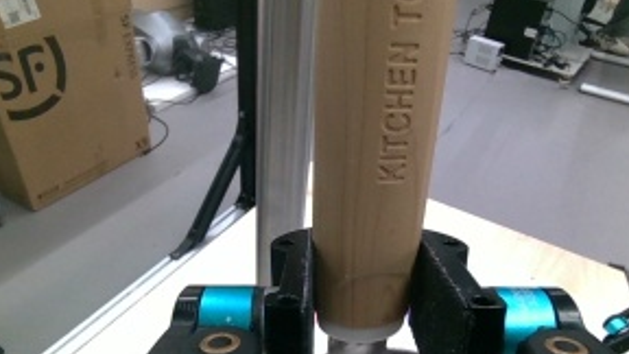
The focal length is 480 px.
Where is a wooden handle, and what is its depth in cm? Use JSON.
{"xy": [385, 22], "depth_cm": 7.7}
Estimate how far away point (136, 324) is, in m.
0.46
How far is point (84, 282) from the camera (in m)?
1.27
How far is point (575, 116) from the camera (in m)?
2.45
